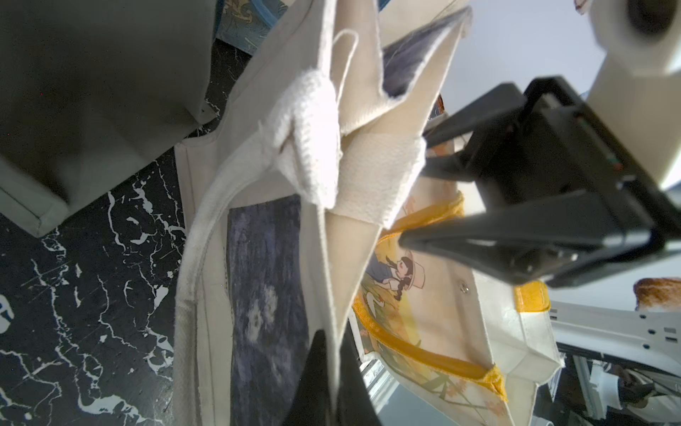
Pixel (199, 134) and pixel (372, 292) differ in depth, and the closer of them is pixel (199, 134).
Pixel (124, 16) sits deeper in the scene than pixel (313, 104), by 0.066 meters.
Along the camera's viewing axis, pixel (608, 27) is 0.080 meters out.
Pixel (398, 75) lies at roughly 0.092 meters from the camera.
